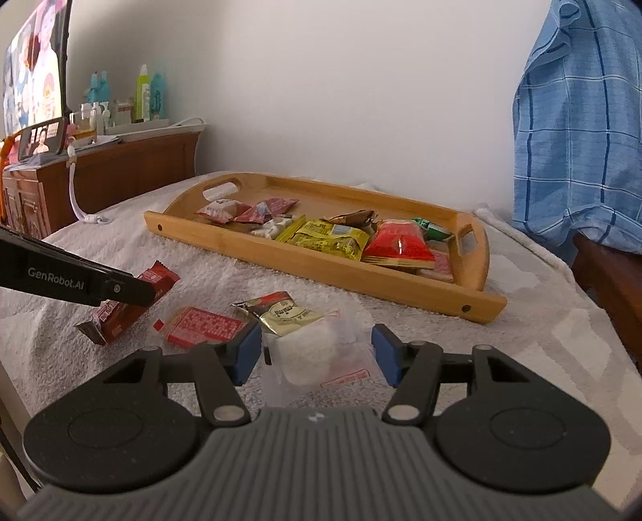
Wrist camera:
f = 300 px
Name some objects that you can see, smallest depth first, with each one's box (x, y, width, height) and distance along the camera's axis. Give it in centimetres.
red snack packet: [75, 260, 105, 85]; 16.4 cm
red snack packet: [153, 307, 92, 42]; 19.3 cm
wooden tray: [144, 173, 362, 150]; 20.9 cm
red snack packet: [363, 220, 72, 42]; 25.8 cm
yellow snack packet: [283, 220, 86, 40]; 26.6 cm
pink snack packet: [195, 198, 56, 26]; 31.8 cm
gold snack packet: [323, 210, 54, 19]; 31.9 cm
green snack packet: [412, 218, 41, 23]; 32.5 cm
red snack packet: [234, 198, 65, 26]; 33.1 cm
blue bottle: [87, 73, 12, 31]; 56.6 cm
blue bottle: [96, 71, 14, 31]; 59.8 cm
yellow bottle: [136, 65, 14, 56]; 66.1 cm
blue bottle: [150, 72, 15, 48]; 69.7 cm

